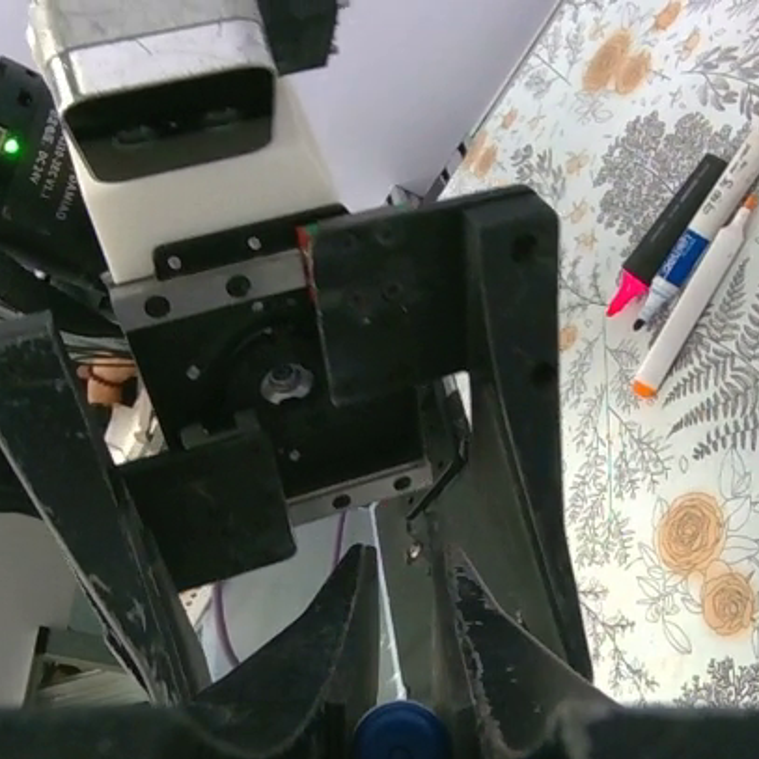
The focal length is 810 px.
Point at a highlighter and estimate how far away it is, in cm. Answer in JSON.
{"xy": [648, 256], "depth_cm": 43.8}
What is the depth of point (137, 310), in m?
0.193
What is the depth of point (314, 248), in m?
0.190
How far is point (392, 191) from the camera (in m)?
0.854
